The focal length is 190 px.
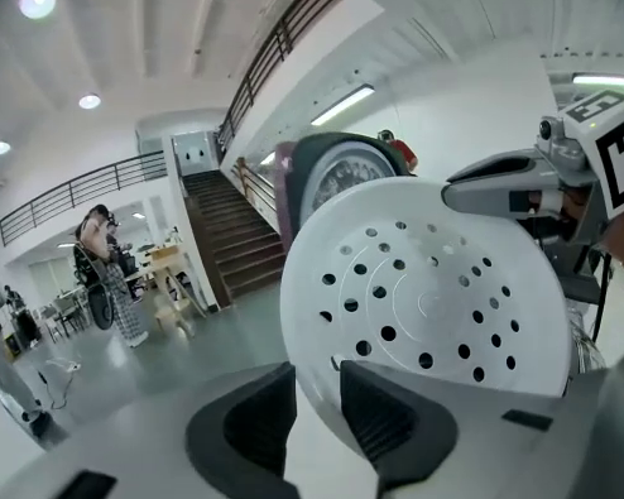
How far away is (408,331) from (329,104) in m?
3.527

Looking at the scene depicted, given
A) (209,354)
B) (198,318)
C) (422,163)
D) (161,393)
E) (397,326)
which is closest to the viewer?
(397,326)

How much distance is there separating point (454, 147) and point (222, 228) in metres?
3.632

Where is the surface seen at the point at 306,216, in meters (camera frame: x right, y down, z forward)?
(-0.006, -0.035, 0.201)

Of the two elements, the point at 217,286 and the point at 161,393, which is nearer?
the point at 161,393

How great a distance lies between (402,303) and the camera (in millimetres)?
141

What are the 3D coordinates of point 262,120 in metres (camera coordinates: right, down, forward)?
(-0.781, -2.041, 2.699)

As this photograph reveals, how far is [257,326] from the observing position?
160.7cm

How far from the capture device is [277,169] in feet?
0.591

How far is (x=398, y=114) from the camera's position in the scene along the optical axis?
7.429ft

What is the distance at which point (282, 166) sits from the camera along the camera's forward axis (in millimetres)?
175

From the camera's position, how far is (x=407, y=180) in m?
0.152

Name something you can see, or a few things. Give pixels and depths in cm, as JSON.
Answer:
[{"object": "tray", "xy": [430, 302], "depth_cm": 13.9}]

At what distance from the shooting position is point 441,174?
2110 mm

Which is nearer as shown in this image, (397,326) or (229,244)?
(397,326)

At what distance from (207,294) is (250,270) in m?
0.744

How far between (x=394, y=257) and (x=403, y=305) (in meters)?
0.040

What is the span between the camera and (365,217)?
153 millimetres
